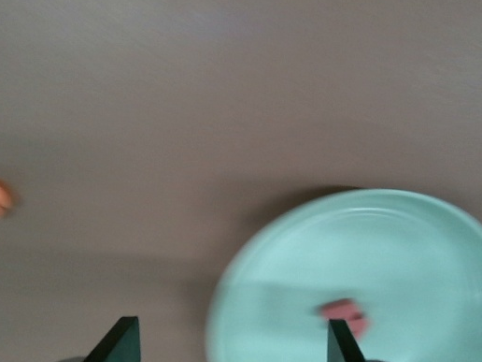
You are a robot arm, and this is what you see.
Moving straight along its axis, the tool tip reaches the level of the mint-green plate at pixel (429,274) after 83mm.
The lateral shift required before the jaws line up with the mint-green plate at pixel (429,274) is 128mm to the right.
